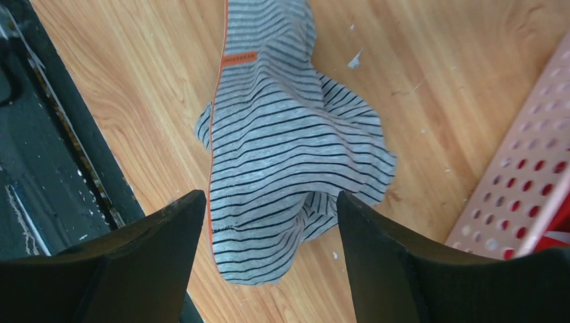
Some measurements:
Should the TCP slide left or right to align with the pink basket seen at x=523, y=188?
right

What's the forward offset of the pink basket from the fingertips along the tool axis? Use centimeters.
2.5 centimeters

